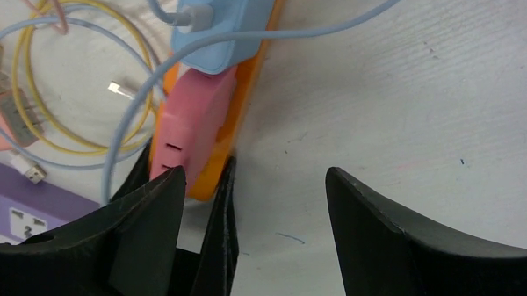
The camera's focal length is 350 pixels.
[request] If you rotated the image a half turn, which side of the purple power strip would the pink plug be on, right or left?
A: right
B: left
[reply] B
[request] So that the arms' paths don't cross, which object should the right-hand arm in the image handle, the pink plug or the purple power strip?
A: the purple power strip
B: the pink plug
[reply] B
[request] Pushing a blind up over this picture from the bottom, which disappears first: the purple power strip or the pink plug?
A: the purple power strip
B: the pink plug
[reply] A
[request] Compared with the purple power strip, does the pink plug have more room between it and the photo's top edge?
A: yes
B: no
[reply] B
